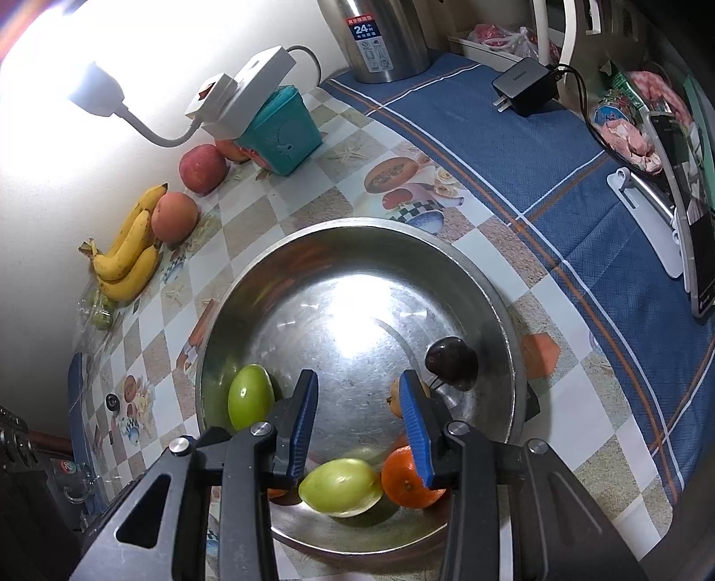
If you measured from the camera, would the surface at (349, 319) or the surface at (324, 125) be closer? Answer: surface at (349, 319)
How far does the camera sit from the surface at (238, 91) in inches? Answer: 7.0
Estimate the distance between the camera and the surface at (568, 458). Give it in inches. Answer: 4.6
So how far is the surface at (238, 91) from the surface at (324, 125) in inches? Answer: 5.7
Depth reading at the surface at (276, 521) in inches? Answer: 5.7
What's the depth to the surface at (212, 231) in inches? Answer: 11.9
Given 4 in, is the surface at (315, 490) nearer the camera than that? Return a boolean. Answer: False
